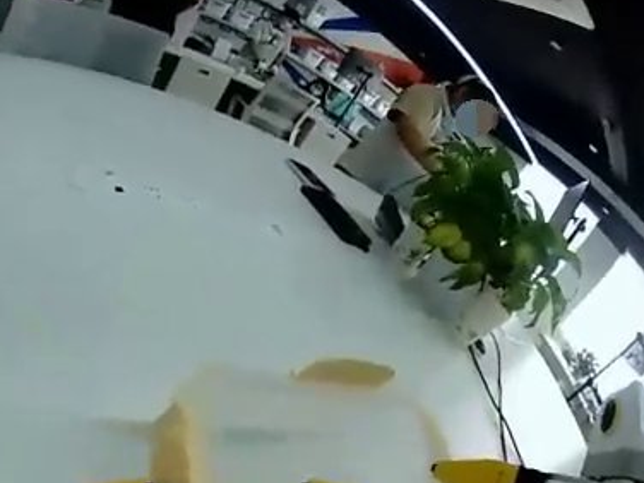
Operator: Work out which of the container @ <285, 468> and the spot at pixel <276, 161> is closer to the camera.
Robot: the container @ <285, 468>
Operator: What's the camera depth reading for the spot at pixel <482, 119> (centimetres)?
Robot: 137 centimeters
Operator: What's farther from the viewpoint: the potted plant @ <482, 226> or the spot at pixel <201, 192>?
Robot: the potted plant @ <482, 226>
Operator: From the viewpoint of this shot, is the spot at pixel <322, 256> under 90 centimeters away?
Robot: yes
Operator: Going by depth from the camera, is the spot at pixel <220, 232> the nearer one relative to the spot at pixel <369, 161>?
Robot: yes
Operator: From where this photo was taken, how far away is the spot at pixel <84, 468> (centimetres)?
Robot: 12 centimeters
